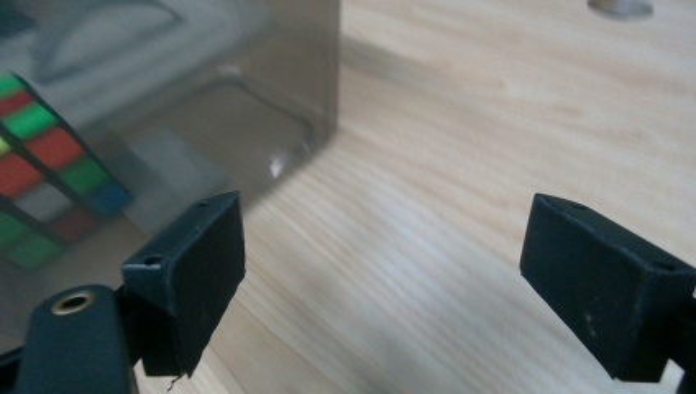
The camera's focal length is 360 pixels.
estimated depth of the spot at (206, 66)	10.9 inches
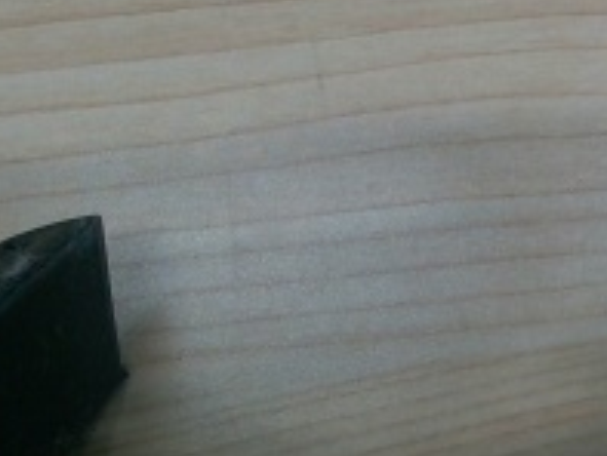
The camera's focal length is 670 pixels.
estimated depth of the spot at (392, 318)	3.9 inches
